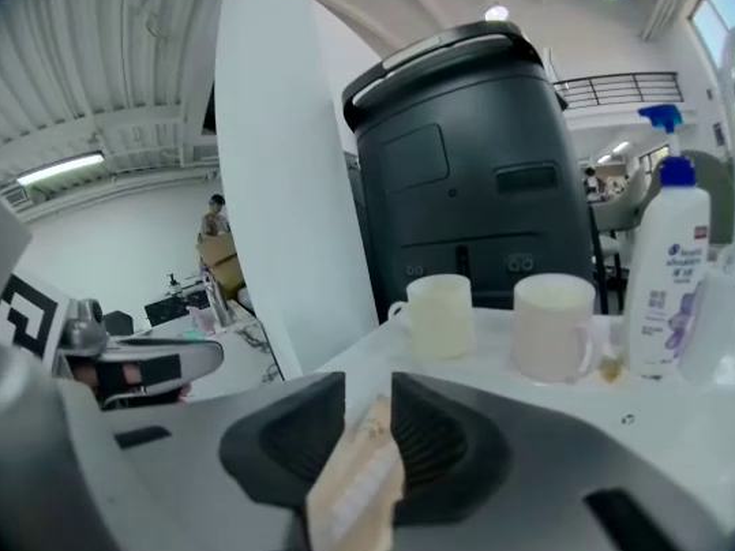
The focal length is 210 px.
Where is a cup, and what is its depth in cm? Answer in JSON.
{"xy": [439, 318], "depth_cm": 24.4}
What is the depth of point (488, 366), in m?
0.215
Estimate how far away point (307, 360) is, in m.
0.385
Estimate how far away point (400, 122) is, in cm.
41.3
